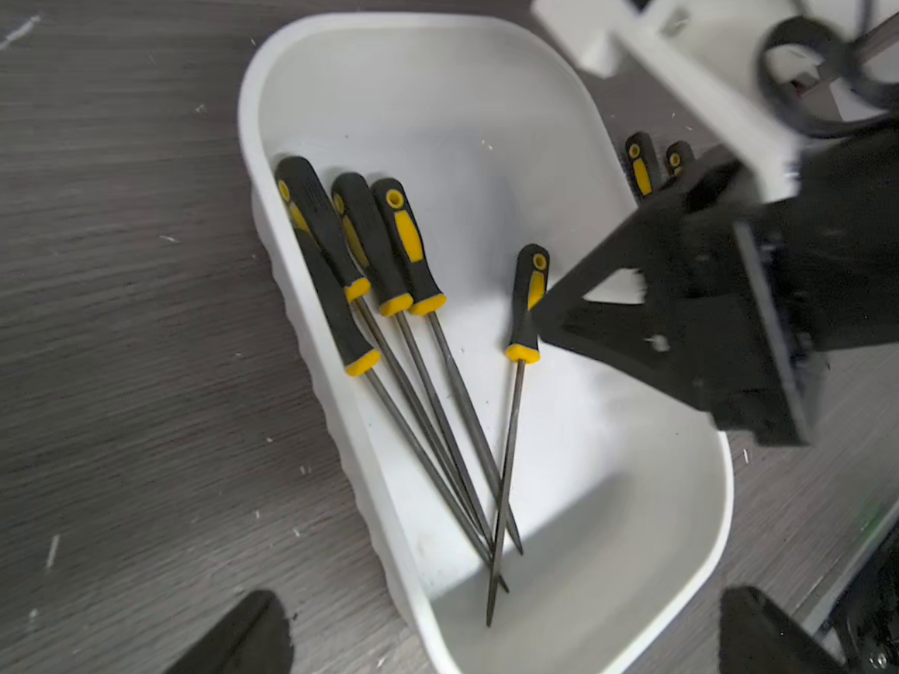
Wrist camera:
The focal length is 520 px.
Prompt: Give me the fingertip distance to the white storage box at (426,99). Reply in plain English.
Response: Around 0.223 m to the white storage box.

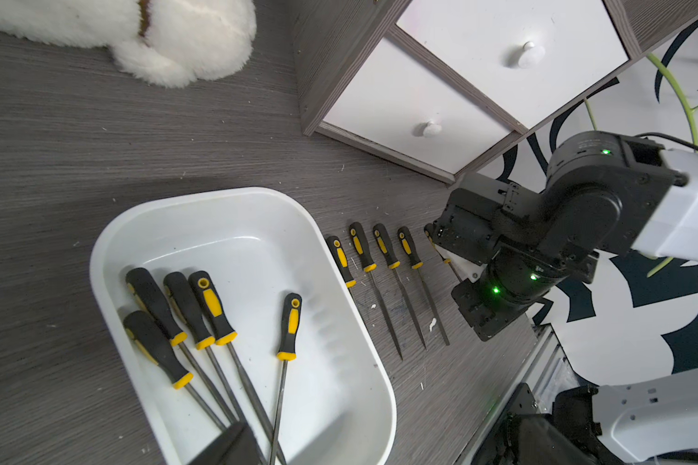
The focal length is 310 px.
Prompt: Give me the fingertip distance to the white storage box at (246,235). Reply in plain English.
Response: Around 0.258 m to the white storage box.

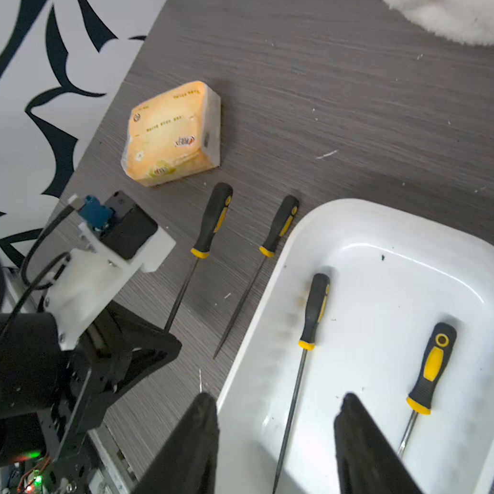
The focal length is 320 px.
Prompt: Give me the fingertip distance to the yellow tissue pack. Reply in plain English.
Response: Around 0.371 m to the yellow tissue pack.

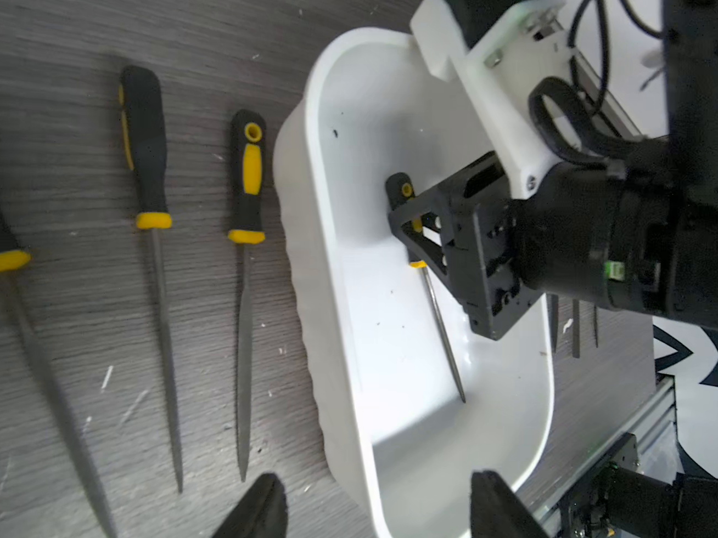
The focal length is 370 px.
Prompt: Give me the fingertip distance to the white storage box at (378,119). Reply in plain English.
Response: Around 0.212 m to the white storage box.

